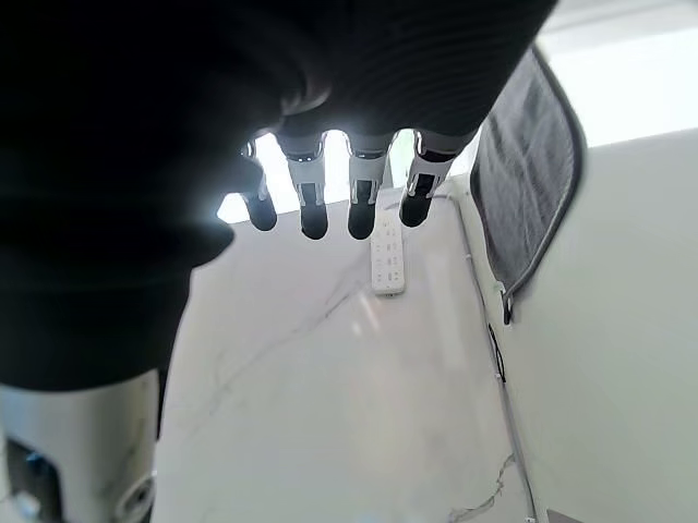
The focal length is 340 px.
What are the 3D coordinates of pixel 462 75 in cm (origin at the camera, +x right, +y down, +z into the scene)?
(2.6, -4.1, 6.8)

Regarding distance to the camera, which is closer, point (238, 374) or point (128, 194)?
point (128, 194)

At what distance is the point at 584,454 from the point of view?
1.023 feet

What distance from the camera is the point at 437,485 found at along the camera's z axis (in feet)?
1.73

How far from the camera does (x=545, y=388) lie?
0.39 m

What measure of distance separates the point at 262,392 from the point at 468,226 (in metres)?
0.54

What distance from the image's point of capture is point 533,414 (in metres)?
0.44

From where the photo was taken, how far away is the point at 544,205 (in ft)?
1.02

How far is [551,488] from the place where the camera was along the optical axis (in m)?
0.41

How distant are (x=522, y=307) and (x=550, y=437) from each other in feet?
0.49

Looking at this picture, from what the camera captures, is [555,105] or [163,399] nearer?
[163,399]

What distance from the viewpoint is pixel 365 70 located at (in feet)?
0.22

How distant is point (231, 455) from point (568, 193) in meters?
0.65

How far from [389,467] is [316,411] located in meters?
0.16

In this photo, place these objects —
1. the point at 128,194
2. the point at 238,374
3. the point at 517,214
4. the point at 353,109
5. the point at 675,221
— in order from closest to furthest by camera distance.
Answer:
the point at 128,194 → the point at 353,109 → the point at 675,221 → the point at 517,214 → the point at 238,374

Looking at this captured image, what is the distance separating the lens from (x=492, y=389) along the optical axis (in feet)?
1.90

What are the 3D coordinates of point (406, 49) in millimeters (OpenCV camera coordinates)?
(13, -41, 61)

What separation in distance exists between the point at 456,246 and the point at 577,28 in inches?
20.91

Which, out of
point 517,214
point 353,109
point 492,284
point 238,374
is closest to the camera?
point 353,109

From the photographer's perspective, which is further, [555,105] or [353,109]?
[555,105]

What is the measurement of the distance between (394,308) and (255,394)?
325mm

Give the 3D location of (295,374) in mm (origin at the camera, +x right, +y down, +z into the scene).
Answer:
(-75, 188, 683)

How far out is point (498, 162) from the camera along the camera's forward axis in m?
0.42
